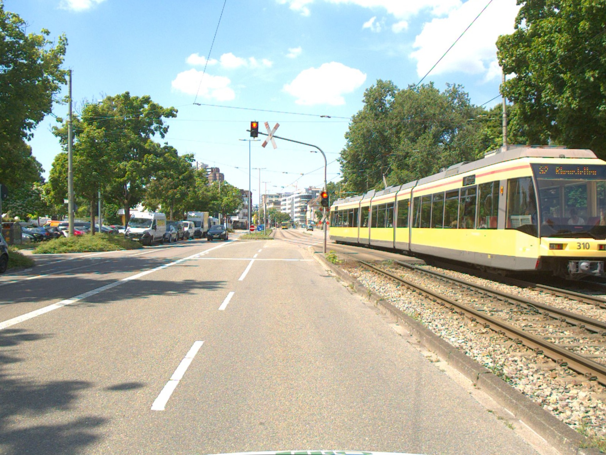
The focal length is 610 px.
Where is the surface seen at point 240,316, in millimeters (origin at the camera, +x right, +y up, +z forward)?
(-1057, -1432, 10298)

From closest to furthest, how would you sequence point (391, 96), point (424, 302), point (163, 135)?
1. point (424, 302)
2. point (163, 135)
3. point (391, 96)

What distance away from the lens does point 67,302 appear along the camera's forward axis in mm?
11683

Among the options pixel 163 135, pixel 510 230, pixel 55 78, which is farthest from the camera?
pixel 163 135

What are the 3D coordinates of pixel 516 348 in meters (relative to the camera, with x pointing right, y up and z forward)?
(2.80, -1.51, 8.09)

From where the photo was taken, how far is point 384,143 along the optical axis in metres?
74.9

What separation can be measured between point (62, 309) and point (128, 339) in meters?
3.33

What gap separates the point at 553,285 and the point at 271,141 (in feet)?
56.6

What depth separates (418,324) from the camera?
30.1ft

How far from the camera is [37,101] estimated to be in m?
22.1

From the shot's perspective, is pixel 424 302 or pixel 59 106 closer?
pixel 424 302

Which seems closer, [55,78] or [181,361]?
[181,361]

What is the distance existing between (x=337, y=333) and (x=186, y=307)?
376cm

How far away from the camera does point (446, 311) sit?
37.4ft

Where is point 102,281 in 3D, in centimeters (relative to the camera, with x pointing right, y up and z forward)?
(-541, -138, 1637)

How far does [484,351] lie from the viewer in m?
7.85

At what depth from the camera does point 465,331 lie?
9.32m

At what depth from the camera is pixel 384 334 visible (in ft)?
29.4

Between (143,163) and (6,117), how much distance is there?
29583 millimetres

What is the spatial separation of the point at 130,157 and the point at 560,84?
37205 millimetres

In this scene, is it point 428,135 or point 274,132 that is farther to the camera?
point 428,135

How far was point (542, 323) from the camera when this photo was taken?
10222 mm

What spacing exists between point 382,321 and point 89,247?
30.6m
